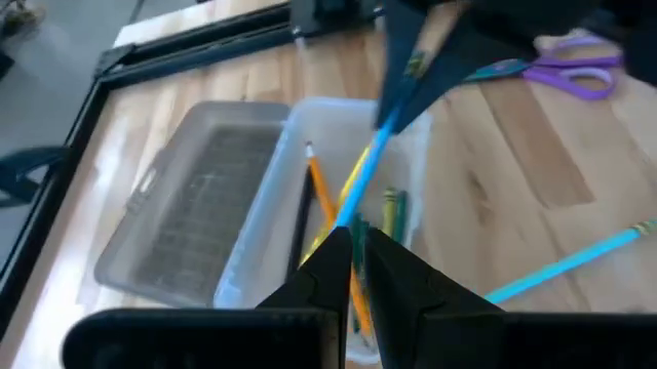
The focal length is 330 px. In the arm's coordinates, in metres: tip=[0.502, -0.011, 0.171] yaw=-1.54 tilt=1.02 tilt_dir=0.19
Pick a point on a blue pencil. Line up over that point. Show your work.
Blue pencil: pixel (505, 292)
Where the gripper would land: (403, 349)
Offset right in the image ≈ 0.077 m
Offset up in the image ≈ 0.034 m
Image right, in the arm's axes = (cos(yaw), sin(yaw)) = (cos(-1.54), sin(-1.54)) = (0.031, -1.000)
Image up, in the arm's axes = (-sin(yaw), cos(yaw)) = (1.000, 0.031)
Move = offset right × image right + offset up × image up = 0.077 × (0.031, -1.000) + 0.034 × (1.000, 0.031) = (0.036, -0.076) m
New position = tip + move = (0.502, -0.011) + (0.036, -0.076) = (0.538, -0.087) m
Length of the move = √(0.036² + (-0.076)²) = 0.084 m
Already lined up (within 0.02 m)? 0.084 ≥ 0.02, so no
